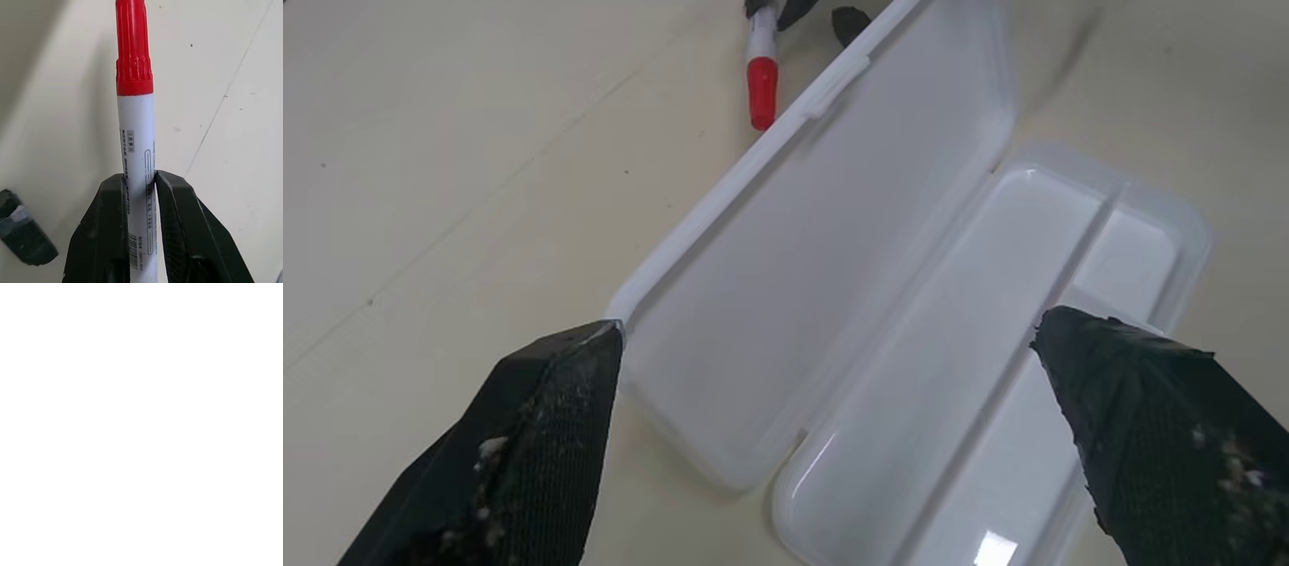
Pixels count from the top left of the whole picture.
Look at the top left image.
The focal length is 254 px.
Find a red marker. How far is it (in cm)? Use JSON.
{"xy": [136, 122], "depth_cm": 8.6}
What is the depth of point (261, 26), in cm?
17.2
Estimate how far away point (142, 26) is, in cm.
8.0
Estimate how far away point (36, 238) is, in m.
0.113
